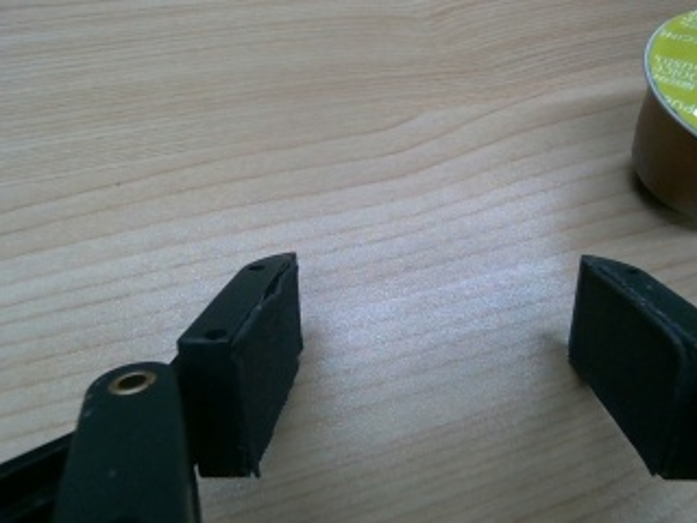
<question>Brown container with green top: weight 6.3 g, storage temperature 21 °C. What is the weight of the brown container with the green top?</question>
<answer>It weighs 6.3 g.</answer>
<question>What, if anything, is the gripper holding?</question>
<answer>The gripper isn't holding anything.</answer>
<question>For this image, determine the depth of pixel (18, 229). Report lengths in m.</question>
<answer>0.131</answer>
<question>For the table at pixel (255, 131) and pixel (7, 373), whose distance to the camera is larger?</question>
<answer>table at pixel (255, 131)</answer>
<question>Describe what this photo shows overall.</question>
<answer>A close view looks across a pale surface with a wood-grain pattern. Two black gripper fingers come in from the lower left and the right, with a gap between them. At the upper right is part of a small brown cup-shaped container with a green top and white lettering.</answer>
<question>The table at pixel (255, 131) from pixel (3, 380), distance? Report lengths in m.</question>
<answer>0.088</answer>
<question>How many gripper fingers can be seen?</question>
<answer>Two gripper fingers can be seen.</answer>
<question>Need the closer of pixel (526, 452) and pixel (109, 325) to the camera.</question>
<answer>pixel (526, 452)</answer>
